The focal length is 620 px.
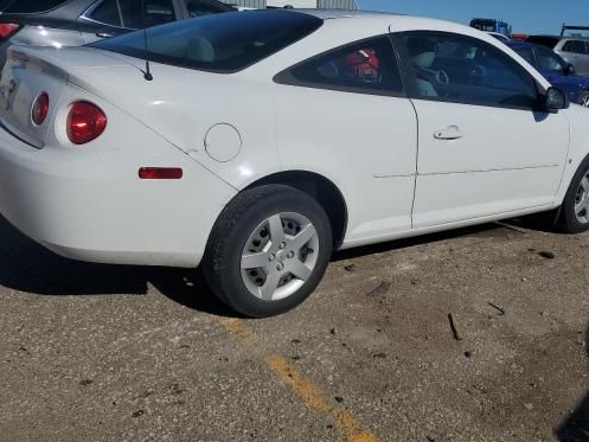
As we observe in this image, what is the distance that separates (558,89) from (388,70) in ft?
4.86

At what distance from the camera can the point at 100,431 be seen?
92.1 inches

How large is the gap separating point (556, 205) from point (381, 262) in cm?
150

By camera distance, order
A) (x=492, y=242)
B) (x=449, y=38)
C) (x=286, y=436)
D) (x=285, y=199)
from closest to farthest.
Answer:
(x=286, y=436), (x=285, y=199), (x=449, y=38), (x=492, y=242)

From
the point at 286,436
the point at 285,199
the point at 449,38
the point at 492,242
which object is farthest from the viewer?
the point at 492,242

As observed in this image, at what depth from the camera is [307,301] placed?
11.3 feet

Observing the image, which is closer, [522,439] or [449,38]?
[522,439]

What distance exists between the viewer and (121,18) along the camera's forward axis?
6.70m

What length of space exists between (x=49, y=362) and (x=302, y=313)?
1236 millimetres

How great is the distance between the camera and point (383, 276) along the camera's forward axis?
3.82 m

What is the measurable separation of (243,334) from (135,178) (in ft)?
3.07

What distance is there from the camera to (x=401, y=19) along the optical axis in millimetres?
3570

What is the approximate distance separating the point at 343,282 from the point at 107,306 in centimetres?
133

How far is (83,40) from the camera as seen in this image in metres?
6.39

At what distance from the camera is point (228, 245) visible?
2.87 m

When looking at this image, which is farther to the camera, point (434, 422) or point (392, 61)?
point (392, 61)

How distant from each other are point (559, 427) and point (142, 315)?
199cm

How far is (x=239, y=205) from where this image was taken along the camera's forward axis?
2887 mm

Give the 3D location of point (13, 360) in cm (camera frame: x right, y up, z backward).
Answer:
(-121, -60, -276)

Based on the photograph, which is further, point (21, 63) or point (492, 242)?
point (492, 242)

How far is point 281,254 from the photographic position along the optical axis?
3094 mm

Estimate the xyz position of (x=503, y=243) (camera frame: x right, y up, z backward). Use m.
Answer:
(1.54, -0.17, -4.54)

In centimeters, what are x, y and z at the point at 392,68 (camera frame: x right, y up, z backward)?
(55, 85, -341)
